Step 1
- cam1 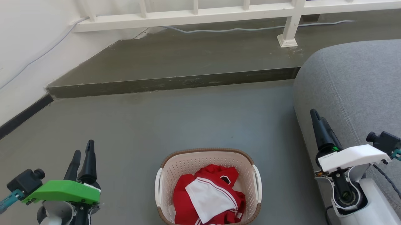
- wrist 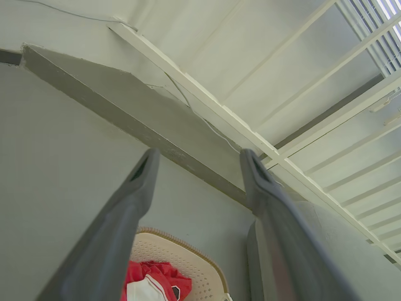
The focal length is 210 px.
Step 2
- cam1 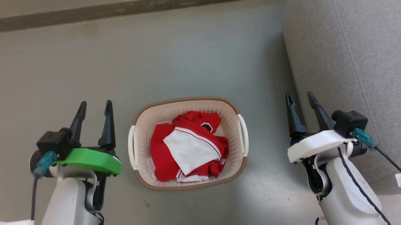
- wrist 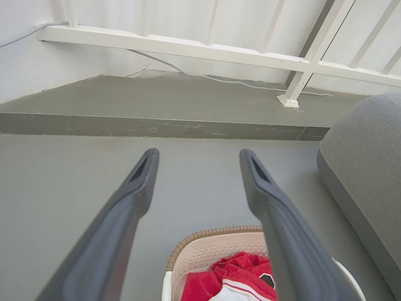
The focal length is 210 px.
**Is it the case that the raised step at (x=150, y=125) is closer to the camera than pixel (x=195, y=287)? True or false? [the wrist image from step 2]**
False.

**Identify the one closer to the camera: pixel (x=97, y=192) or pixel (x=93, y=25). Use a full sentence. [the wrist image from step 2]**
Comparing pixel (x=97, y=192) and pixel (x=93, y=25), the smaller distance from the camera belongs to pixel (x=97, y=192).

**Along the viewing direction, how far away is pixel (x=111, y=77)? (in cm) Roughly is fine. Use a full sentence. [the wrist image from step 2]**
The image puts pixel (x=111, y=77) at a depth of 69 centimetres.

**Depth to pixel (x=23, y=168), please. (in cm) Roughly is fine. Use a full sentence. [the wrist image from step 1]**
From where the picture was taken, pixel (x=23, y=168) is about 43 centimetres away.

